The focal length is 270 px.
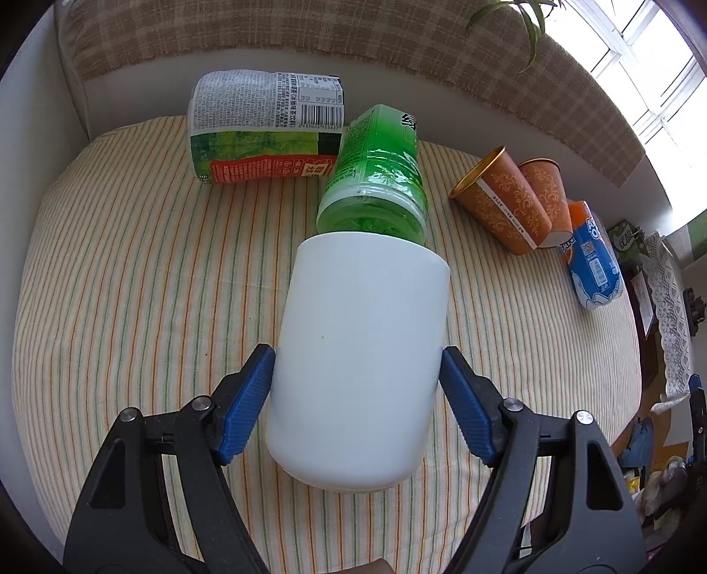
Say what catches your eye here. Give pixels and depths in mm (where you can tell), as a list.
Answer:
- green bottle (380, 177)
- white cup (358, 353): 88 mm
- striped bench cover (133, 287): 150 mm

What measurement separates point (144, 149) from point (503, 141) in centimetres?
45.0

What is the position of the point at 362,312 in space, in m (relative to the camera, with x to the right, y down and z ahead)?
(0.003, 0.009, 0.091)

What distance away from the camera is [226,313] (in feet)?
0.525

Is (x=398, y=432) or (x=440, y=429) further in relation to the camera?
(x=440, y=429)

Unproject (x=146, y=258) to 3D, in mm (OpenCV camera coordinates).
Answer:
(-154, -20, 160)

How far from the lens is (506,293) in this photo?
0.220 meters

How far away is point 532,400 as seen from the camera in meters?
0.188

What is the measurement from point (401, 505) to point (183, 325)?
0.187m

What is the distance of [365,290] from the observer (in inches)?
3.64

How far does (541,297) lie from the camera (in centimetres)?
23.5

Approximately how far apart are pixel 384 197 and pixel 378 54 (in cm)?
19.6

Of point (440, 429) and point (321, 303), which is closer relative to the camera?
point (321, 303)

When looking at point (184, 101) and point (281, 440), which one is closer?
point (281, 440)

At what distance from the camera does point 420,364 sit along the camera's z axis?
0.310 feet

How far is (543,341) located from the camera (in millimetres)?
215

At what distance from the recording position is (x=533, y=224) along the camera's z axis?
0.640ft

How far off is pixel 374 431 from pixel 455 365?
4.0 centimetres
